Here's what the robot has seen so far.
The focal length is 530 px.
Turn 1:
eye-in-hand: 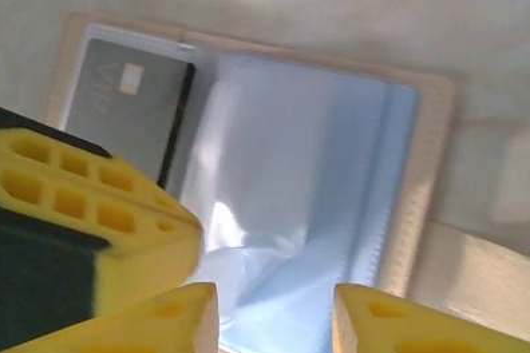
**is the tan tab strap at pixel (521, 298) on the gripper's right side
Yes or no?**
Yes

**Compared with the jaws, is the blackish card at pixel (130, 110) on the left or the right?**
Left

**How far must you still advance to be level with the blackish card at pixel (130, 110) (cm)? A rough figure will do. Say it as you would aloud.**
Twelve centimetres

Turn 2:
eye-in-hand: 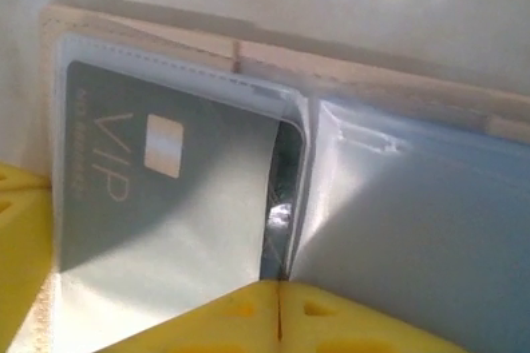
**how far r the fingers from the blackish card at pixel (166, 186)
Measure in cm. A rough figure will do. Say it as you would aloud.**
Three centimetres

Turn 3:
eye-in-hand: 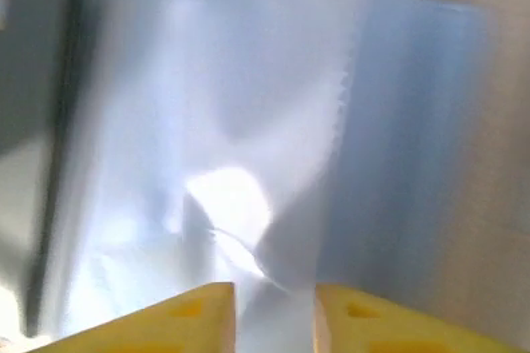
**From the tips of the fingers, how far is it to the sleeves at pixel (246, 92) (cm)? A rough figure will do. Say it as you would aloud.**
Four centimetres

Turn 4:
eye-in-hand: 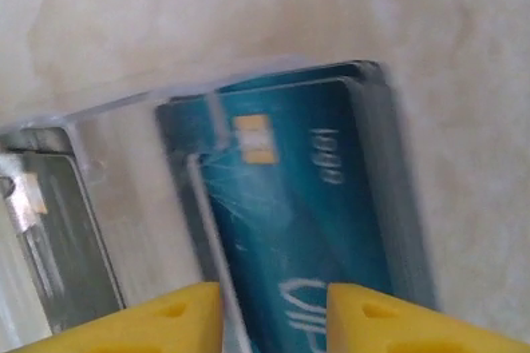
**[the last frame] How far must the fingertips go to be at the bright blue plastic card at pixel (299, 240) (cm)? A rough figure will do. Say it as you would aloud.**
Two centimetres

